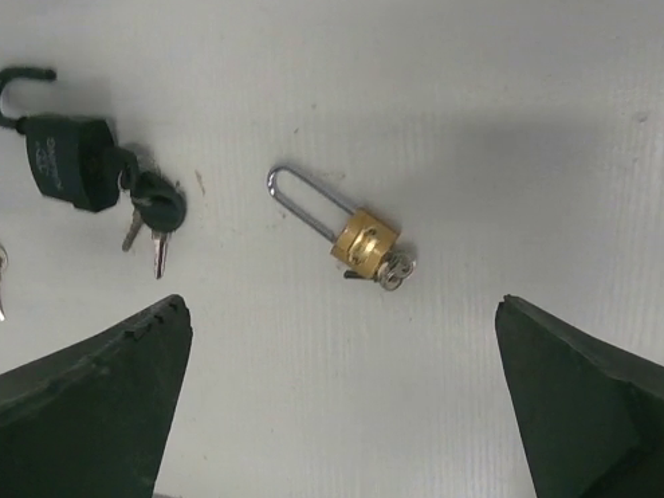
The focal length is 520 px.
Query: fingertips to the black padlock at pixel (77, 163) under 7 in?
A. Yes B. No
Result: B. No
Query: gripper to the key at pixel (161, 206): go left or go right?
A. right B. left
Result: B. left
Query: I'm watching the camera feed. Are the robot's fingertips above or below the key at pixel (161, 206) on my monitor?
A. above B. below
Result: B. below
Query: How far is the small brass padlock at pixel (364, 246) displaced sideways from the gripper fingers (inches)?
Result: 0.3 in right
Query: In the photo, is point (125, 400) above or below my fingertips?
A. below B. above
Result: A. below
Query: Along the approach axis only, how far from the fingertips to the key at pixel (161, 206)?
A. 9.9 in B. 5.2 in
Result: B. 5.2 in
